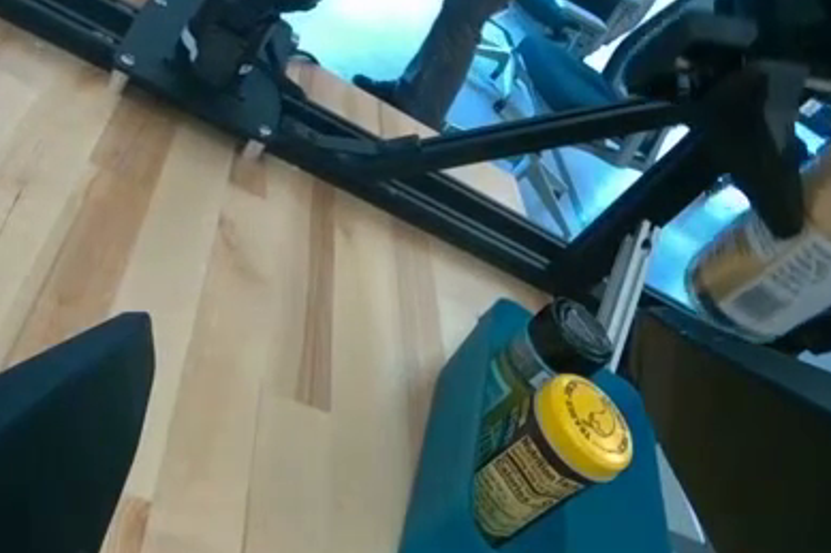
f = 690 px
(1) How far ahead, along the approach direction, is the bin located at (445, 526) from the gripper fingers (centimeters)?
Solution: Around 15.3cm.
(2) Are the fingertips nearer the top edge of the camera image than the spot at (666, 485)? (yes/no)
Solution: Yes.
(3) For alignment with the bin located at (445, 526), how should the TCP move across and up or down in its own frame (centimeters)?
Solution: Right 3.7cm / down 18.4cm.
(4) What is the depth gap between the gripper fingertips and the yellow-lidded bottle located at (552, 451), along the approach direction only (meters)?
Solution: Around 0.155m.
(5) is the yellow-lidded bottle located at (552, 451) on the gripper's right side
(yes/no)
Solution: Yes.
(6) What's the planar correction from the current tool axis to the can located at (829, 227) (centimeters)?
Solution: Right 20.5cm / down 5.0cm.
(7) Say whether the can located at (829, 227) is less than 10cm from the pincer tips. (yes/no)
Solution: No.
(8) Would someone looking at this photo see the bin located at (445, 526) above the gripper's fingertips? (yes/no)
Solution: No.
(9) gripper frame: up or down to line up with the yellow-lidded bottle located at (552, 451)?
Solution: Down.
